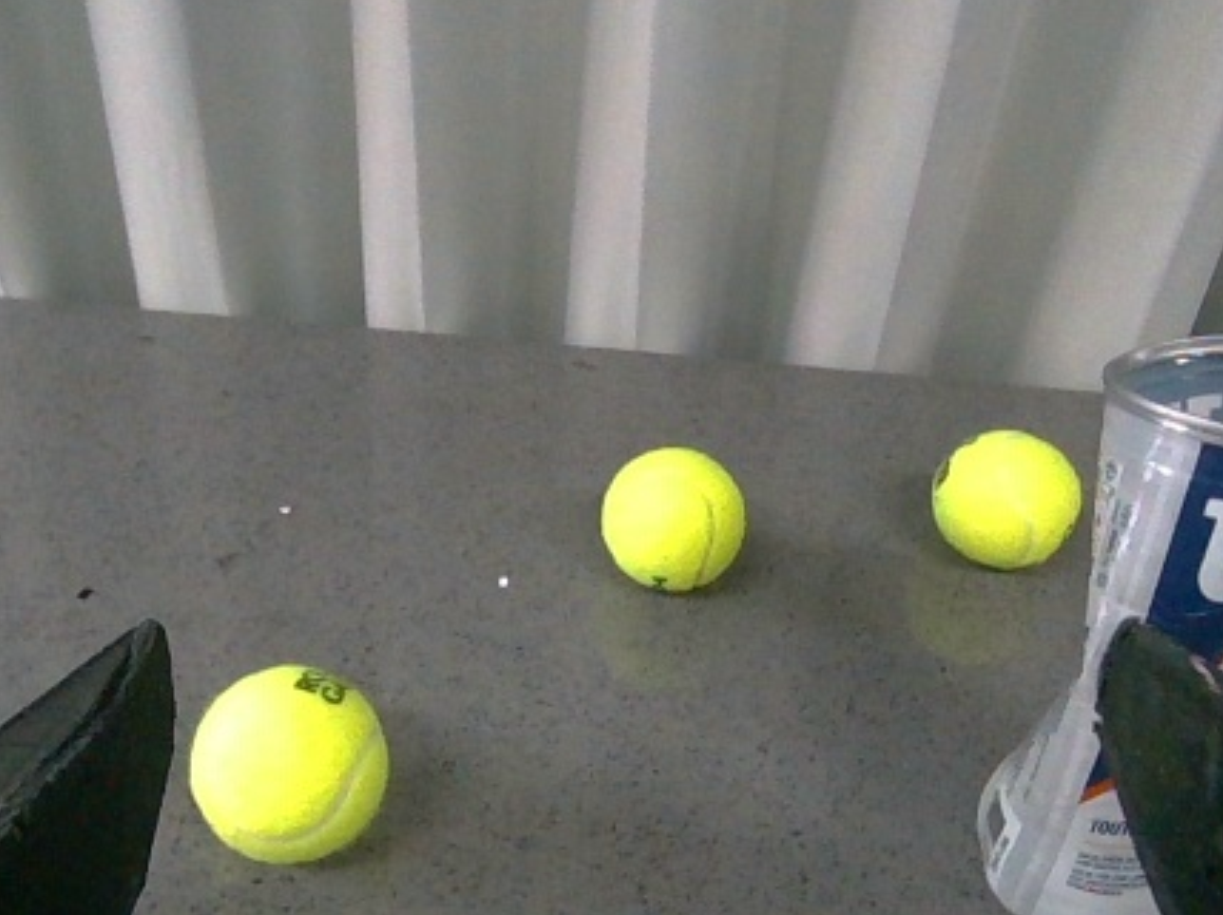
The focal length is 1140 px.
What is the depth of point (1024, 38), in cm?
63.3
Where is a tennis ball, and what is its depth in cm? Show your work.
Position in the image: (286, 759)
Endpoints: (289, 665), (289, 862)
Size in pixels = 862 - 665 = 197 px
Actual size ≈ 6.4 cm
Distance from the camera = focal length · actual size / size in pixels = 1140 · 6.4 / 197 = 37.0 cm
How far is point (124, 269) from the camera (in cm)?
78.1
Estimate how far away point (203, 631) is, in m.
0.499
